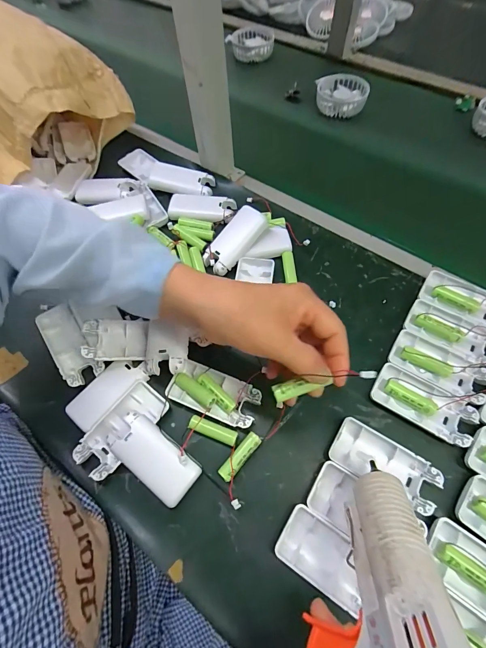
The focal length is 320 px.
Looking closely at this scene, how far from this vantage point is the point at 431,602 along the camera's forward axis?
17.2cm

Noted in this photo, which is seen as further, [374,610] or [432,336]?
[432,336]

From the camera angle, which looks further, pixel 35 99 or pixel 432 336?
pixel 35 99

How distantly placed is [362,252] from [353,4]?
52.7 centimetres

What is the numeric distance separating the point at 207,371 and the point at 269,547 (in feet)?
0.554

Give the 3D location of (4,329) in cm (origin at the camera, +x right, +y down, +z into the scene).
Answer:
(-29.3, 0.7, 38.9)

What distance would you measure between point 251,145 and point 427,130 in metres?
0.303

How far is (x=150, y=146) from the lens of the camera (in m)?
0.536

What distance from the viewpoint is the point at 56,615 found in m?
0.191

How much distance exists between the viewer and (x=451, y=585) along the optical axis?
0.835ft

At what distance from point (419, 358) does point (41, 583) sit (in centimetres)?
35.6

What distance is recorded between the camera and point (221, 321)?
0.229 meters

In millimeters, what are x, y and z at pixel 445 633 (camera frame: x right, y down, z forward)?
(102, 156, 160)

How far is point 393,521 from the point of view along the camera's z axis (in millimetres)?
217

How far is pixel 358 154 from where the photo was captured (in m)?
0.510

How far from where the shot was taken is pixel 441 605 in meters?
0.173

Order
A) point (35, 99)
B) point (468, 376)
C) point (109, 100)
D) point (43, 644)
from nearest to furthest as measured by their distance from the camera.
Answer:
1. point (43, 644)
2. point (468, 376)
3. point (35, 99)
4. point (109, 100)

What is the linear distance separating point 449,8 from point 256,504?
1100mm

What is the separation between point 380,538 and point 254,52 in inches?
32.57

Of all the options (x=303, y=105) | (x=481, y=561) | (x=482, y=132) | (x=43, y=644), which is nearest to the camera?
(x=43, y=644)

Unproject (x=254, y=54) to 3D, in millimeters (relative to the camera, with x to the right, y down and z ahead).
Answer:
(23, -554, 651)

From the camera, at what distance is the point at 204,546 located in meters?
0.281
